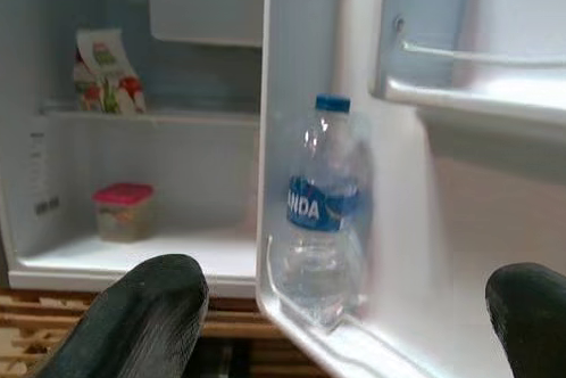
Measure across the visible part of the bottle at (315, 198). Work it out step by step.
Actual span: about 17.8 cm
Edge pixels: (315, 113), (315, 322)
Span in the image = 322 - 113 = 209 px
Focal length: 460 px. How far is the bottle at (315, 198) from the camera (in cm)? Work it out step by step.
Distance = focal length * actual span / span in the image = 460 * 17.8 / 209 = 39.2 cm
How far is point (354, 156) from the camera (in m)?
0.373
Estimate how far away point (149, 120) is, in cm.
58.3
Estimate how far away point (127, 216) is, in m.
0.611
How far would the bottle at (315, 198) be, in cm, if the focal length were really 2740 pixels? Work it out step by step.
Distance = focal length * actual span / span in the image = 2740 * 17.8 / 209 = 233.4 cm
